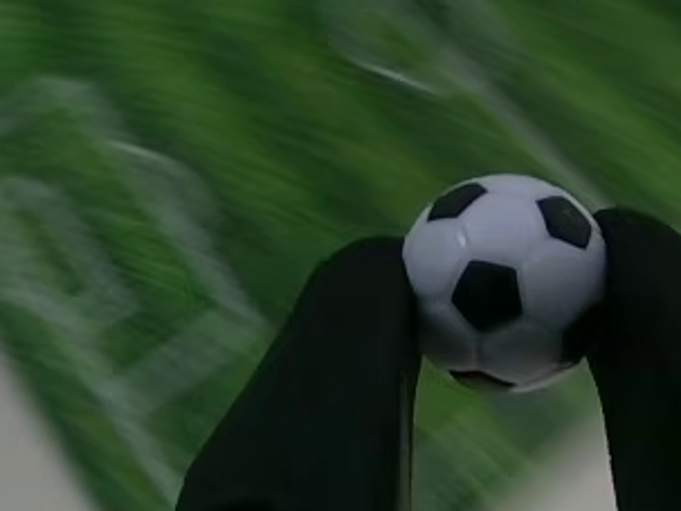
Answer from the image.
1. Which is further off, the spot at column 151, row 305 or the soccer ball at column 502, row 282? Reply in plain English.
Between the spot at column 151, row 305 and the soccer ball at column 502, row 282, the one lying at greater depth is the spot at column 151, row 305.
2. Which is further off, the spot at column 459, row 359 or the spot at column 374, row 55? Reply in plain English.
Between the spot at column 459, row 359 and the spot at column 374, row 55, the one lying at greater depth is the spot at column 374, row 55.
3. Please determine how far apart the soccer ball at column 502, row 282 and the spot at column 356, row 32 are. Reply in plain English.
distance from the soccer ball at column 502, row 282 to the spot at column 356, row 32 is roughly 145 mm
4. If I drew a straight line from the spot at column 174, row 10 to the spot at column 374, row 55, how long would it be? Reply in plain English.
In the real scene, the spot at column 174, row 10 and the spot at column 374, row 55 are separated by 53 mm, point to point.
